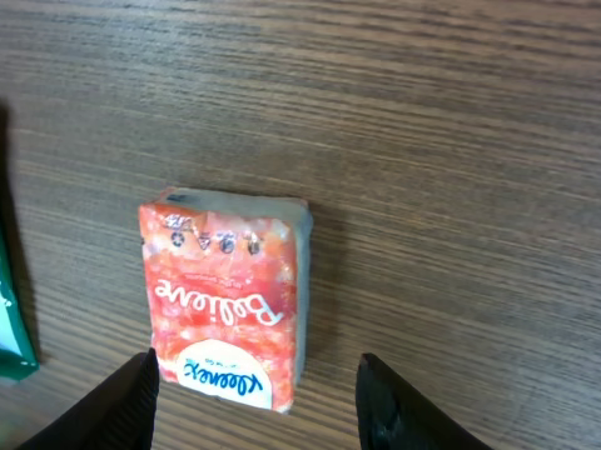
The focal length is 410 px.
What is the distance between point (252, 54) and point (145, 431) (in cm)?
10.9

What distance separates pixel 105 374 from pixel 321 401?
0.110m

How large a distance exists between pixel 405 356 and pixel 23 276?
179 millimetres

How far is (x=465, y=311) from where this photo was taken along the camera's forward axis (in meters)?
0.143

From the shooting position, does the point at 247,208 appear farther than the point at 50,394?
No

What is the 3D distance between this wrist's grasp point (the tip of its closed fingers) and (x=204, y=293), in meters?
0.043

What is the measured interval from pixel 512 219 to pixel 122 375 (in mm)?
116

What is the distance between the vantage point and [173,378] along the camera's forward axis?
0.475 ft

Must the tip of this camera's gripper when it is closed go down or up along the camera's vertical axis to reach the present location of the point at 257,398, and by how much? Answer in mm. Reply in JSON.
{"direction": "down", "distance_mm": 26}

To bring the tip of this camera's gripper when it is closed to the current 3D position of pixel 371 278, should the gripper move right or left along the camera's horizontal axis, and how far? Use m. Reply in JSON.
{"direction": "right", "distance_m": 0.035}

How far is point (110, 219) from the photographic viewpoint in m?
0.162

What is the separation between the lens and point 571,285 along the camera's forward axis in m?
0.132

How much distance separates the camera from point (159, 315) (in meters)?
0.137

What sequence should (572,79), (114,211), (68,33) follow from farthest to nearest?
(114,211) → (68,33) → (572,79)

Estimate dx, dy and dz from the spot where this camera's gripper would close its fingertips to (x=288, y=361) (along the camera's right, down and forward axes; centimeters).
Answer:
(0.6, 1.1, 4.0)

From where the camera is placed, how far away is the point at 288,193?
0.142 metres

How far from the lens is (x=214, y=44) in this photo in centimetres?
12.9

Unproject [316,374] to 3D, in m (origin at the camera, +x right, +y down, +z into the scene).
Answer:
(0.006, 0.060, 0.166)

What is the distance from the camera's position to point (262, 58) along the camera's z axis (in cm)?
12.7

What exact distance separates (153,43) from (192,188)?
51 mm

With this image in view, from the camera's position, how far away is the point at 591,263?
5.08 inches

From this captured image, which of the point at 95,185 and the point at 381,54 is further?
the point at 95,185

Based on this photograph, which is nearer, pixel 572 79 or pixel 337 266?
pixel 572 79

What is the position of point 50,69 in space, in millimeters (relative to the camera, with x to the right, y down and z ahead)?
(-95, -59, 144)

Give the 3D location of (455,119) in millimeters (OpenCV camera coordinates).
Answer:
(44, -31, 123)

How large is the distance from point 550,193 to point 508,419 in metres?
0.084

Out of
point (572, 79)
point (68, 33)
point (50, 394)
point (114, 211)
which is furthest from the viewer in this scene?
point (50, 394)
